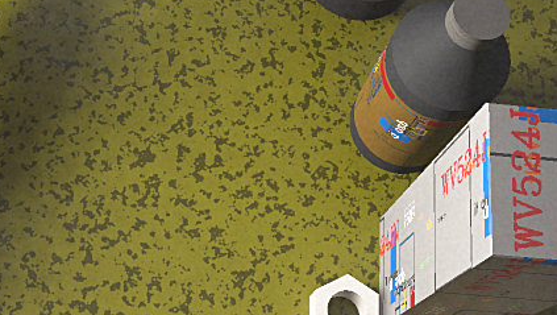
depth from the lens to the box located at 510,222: 16.2 in.
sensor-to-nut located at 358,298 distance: 22.8 in.
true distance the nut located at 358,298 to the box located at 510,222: 7.3 in.
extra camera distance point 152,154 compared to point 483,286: 5.6 in.
